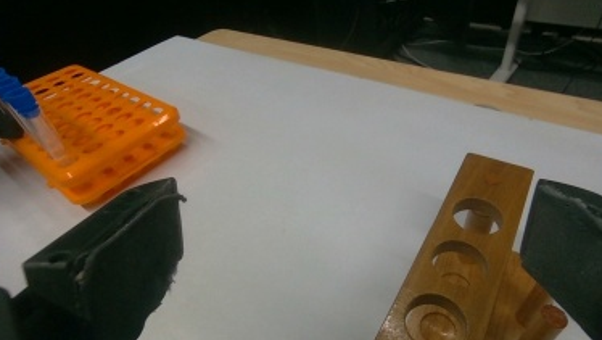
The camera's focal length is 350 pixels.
how far away is the point at (x=82, y=123) from the camera in this shot
[cm]
Answer: 36.2
Depth of the point at (x=398, y=53) from the viewer, in cm?
Answer: 186.6
Work out how far the point at (x=514, y=213) is from the camera's viewpoint. [cm]
Answer: 16.0
The point at (x=49, y=79) is how far from the camera, in cm?
Answer: 45.6
